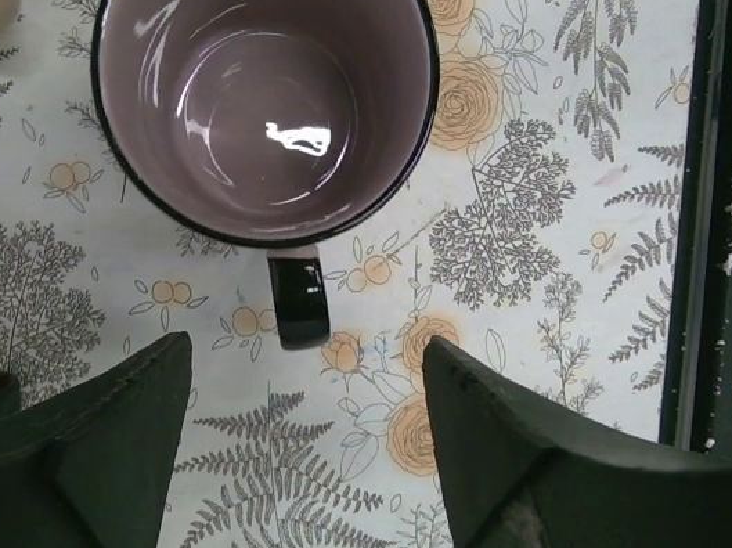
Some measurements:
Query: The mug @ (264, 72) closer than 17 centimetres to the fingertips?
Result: yes
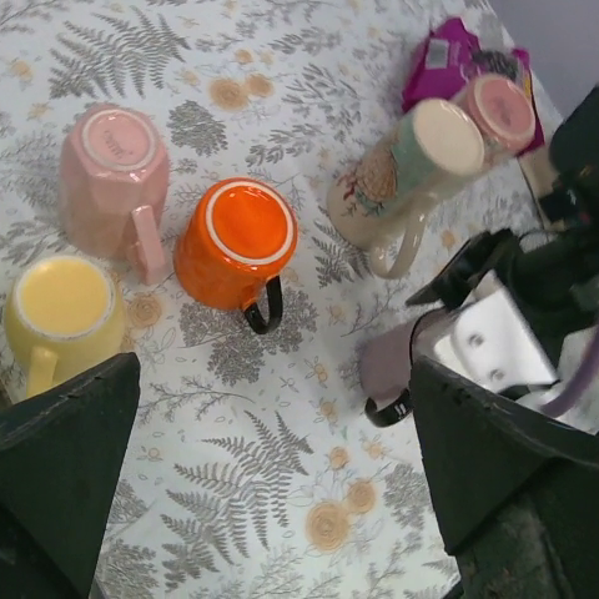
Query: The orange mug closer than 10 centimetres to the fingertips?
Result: no
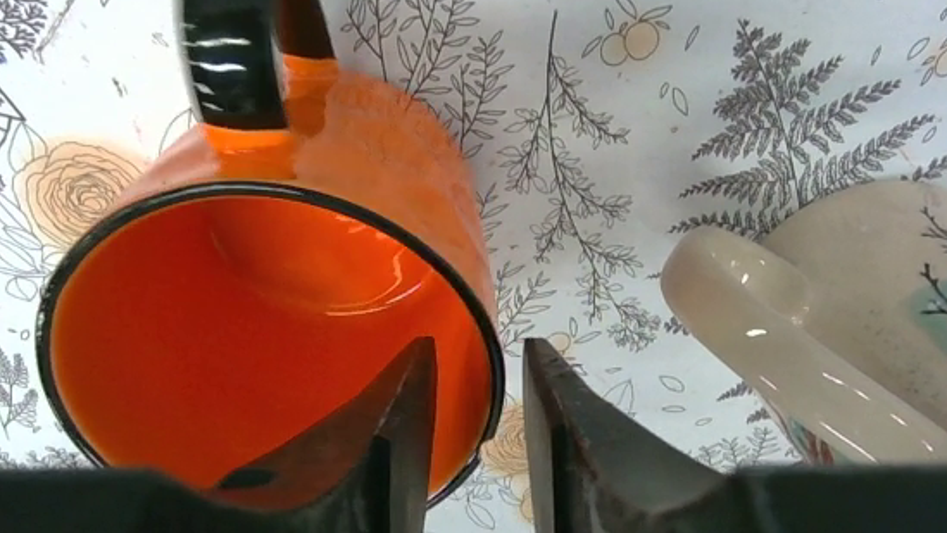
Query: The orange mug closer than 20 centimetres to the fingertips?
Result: yes
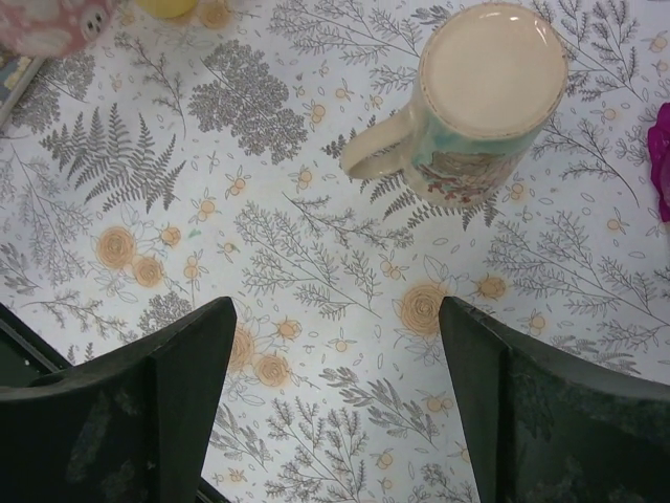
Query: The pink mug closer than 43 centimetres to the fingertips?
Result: yes
